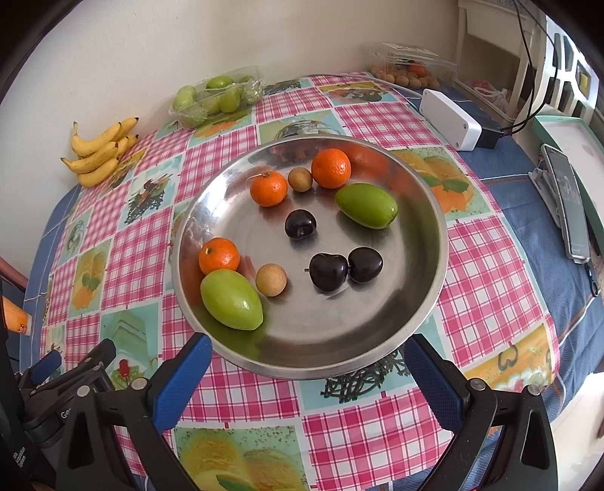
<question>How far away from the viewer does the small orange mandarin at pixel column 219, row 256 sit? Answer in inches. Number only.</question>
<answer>7.1</answer>
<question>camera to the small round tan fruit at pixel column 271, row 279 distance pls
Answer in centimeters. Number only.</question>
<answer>17.1</answer>
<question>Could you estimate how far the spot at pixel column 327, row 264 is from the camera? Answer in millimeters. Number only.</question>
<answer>165</answer>
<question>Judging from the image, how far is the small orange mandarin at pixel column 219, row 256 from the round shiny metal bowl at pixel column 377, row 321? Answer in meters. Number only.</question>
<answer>0.134</answer>
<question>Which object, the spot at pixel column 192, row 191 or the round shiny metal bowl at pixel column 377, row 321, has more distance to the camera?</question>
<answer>spot at pixel column 192, row 191</answer>
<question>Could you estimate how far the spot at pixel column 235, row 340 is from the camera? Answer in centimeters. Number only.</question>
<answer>15.7</answer>
